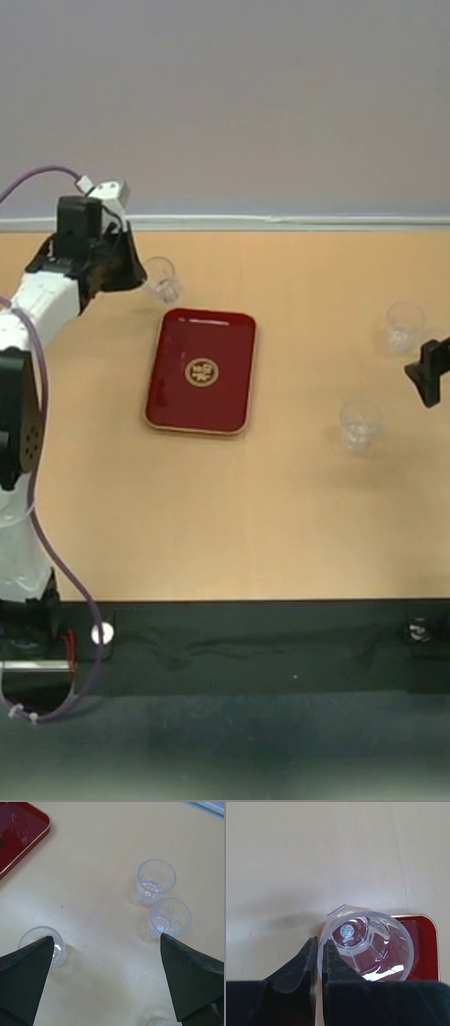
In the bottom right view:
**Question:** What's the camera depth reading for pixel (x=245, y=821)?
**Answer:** approximately 23.9 cm

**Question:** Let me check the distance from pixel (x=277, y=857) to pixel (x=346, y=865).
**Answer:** approximately 8.7 cm

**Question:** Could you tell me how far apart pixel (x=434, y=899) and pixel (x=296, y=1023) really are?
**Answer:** approximately 30.9 cm

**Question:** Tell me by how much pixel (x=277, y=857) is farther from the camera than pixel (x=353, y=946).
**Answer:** approximately 6.8 cm

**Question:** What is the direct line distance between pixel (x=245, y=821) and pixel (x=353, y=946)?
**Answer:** approximately 18.8 cm

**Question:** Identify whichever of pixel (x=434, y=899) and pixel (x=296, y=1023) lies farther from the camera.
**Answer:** pixel (x=434, y=899)

